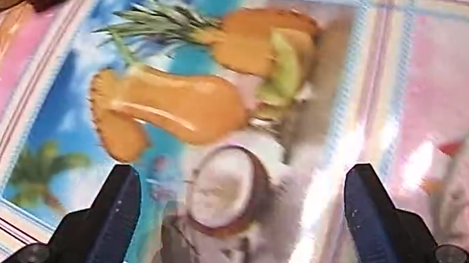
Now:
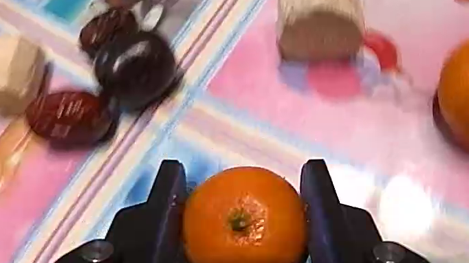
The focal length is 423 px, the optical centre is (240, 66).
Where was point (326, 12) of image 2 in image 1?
out of view
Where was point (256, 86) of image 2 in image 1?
out of view
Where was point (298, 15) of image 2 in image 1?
out of view
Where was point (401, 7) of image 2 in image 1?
out of view
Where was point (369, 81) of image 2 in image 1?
out of view
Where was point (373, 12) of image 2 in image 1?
out of view
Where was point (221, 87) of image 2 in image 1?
out of view
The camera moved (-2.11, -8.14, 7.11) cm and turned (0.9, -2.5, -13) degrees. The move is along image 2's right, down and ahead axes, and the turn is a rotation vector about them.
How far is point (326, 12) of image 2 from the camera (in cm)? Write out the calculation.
In image 1: out of view, so can't triangulate
Estimated depth: about 13.3 cm
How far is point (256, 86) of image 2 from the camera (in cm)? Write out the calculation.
In image 1: out of view, so can't triangulate
Estimated depth: about 15.2 cm
